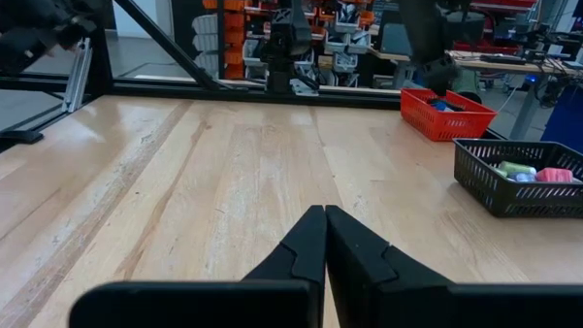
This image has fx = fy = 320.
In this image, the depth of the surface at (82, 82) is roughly 55 cm.
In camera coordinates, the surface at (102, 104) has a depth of 58 cm.
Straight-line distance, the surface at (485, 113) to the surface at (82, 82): 69 cm.
